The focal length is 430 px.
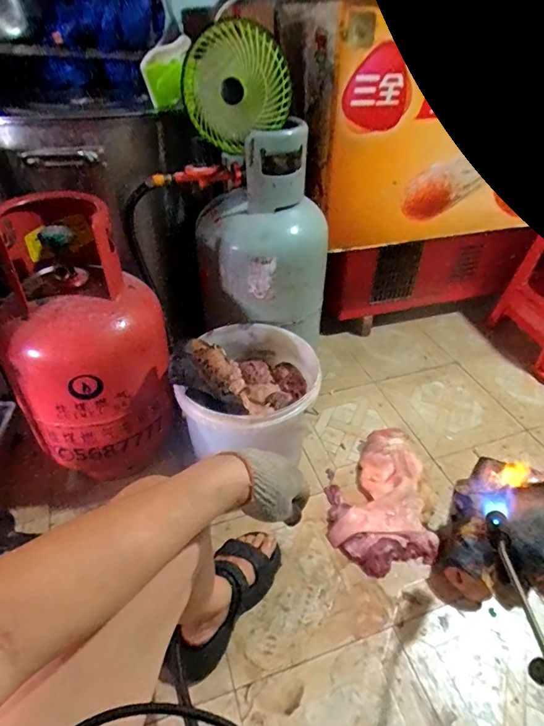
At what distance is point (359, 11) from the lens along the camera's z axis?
37.19 inches

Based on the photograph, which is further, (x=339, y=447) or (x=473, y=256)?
(x=473, y=256)

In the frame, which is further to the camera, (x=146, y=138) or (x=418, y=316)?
(x=418, y=316)

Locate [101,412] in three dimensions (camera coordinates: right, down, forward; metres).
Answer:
(-0.331, 0.095, 0.835)

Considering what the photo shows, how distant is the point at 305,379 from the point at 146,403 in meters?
0.37

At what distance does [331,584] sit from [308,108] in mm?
1178

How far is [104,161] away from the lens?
104.5 cm

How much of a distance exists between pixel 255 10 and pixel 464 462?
5.449 feet

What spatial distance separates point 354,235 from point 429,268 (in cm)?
39.5

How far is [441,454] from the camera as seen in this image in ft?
3.78

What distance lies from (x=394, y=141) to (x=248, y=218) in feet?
1.59

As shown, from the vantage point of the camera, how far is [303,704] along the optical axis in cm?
71.3

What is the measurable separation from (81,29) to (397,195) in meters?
1.43

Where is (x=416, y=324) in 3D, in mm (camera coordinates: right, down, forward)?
(566, -151, 1684)

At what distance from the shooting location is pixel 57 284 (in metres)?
0.81

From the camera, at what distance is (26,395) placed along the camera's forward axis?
0.85 metres

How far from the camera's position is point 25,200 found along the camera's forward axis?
2.664 ft

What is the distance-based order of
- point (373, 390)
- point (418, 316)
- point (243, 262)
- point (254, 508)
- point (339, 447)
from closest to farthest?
1. point (254, 508)
2. point (243, 262)
3. point (339, 447)
4. point (373, 390)
5. point (418, 316)

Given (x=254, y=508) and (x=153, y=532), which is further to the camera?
(x=254, y=508)

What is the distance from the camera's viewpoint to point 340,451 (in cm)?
114.4

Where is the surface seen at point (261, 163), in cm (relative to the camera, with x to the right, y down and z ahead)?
(-2.4, -43.6, 94.3)

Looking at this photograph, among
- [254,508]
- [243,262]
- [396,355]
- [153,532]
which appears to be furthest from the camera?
[396,355]

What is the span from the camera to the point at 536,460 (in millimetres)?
1153
